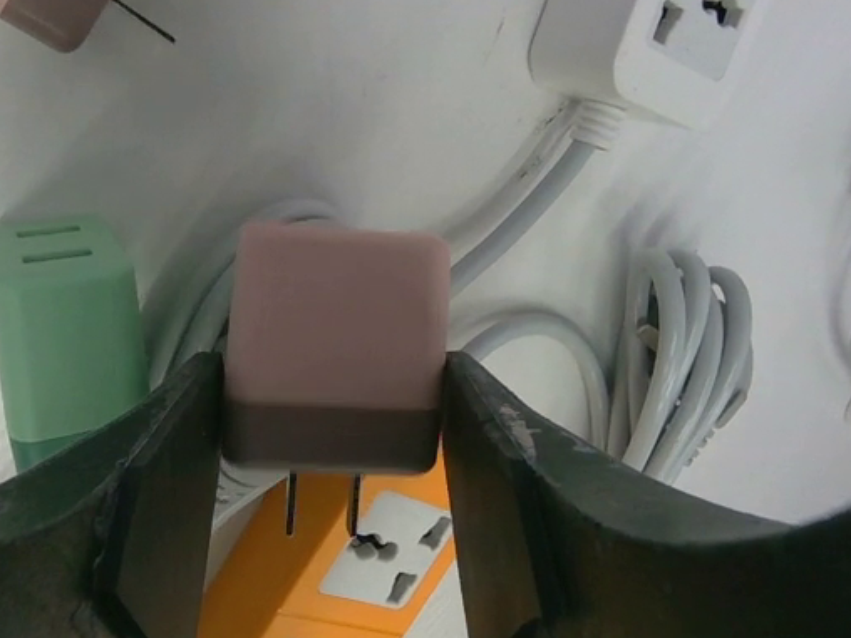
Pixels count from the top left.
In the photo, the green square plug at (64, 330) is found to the left of the gripper.
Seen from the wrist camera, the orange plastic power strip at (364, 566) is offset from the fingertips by 0.8 cm right.
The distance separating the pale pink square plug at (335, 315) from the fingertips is 2.6 cm.
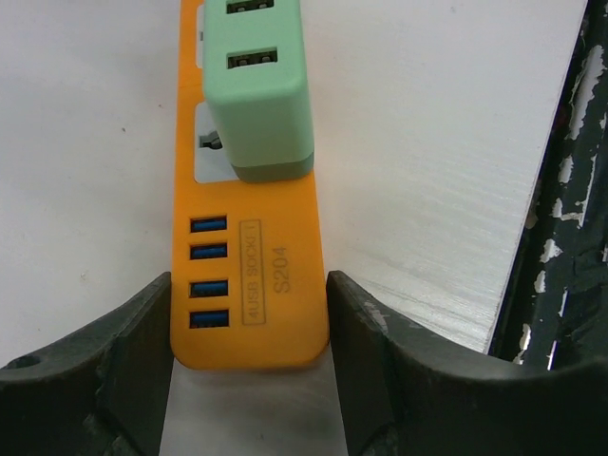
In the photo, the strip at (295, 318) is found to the right of the gripper.
